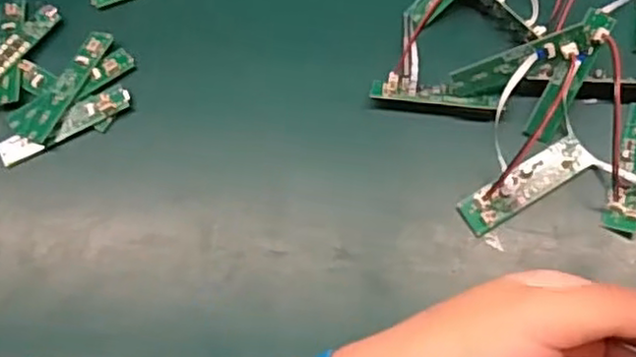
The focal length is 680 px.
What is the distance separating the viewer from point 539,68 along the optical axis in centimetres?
40.5

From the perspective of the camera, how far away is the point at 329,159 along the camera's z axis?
428 millimetres

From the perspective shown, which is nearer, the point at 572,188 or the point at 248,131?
the point at 572,188

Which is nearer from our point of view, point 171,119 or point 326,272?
point 326,272

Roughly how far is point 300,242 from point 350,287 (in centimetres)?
4.3

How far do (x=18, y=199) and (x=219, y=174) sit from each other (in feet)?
0.402

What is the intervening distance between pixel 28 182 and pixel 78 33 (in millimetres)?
109

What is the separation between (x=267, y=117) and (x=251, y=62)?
0.044 meters

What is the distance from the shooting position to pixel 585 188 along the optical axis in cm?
39.3

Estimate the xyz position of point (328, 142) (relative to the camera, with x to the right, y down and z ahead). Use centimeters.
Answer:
(0.7, -2.4, 43.3)

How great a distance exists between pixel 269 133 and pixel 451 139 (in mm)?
118

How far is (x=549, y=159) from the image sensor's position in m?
0.393

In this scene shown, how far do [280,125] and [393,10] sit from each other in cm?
11.5

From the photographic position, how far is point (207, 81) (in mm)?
459

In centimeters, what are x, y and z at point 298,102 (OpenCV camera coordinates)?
(-1.2, -5.0, 44.9)

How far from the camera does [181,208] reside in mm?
425

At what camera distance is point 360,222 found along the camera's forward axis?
405 mm

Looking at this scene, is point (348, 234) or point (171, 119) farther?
point (171, 119)

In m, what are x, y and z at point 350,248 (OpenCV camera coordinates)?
(0.020, 0.040, 0.397)

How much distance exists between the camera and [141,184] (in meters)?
0.431

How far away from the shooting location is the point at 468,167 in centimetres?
41.2
